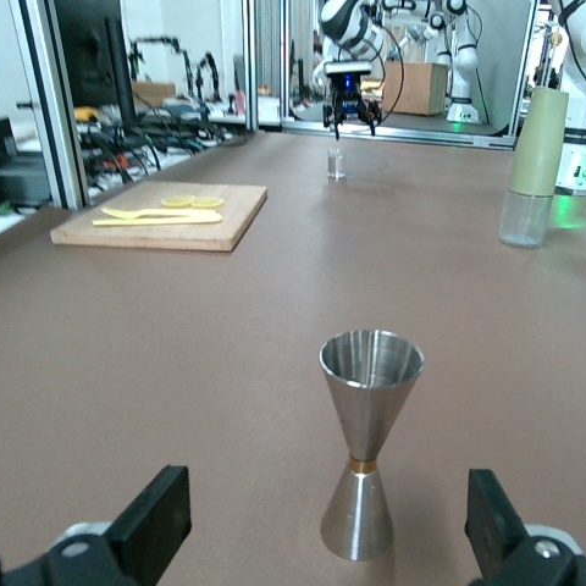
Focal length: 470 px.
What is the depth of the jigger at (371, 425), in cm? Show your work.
Physical span ≈ 12.2 cm
Edge pixels: (371, 331), (371, 557)
Apparent span = 557 - 331 = 226 px
Distance = focal length * physical span / apparent span = 470 * 12.2 / 226 = 25.4 cm
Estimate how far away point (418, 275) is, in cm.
61.5
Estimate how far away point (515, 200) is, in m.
0.737
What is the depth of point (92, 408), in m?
0.341
